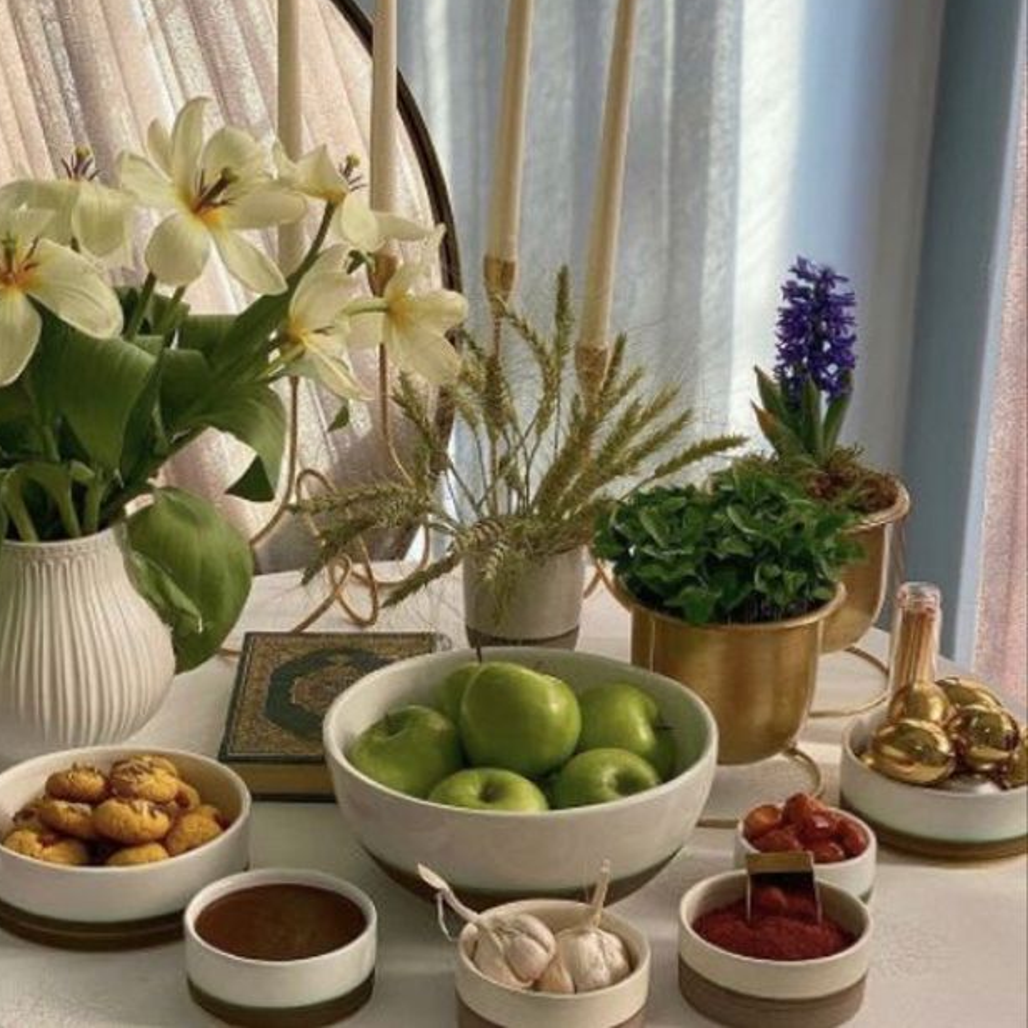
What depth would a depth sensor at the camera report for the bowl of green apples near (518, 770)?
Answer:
1.78 metres
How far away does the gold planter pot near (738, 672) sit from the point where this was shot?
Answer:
1.90 metres
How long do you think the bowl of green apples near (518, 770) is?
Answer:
0.23 metres
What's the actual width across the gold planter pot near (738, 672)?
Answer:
0.14 metres
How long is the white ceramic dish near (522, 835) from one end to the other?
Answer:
0.21 metres
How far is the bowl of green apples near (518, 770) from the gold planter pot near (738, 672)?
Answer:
0.19 metres
